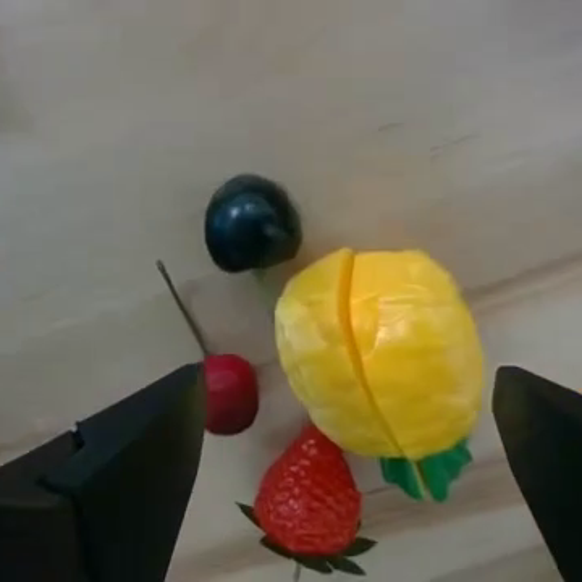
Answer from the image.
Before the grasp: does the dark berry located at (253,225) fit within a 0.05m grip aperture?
yes
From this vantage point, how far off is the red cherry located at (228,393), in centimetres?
14
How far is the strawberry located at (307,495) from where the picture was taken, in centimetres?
15
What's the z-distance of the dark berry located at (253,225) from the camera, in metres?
0.13
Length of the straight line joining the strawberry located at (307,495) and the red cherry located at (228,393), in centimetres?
4
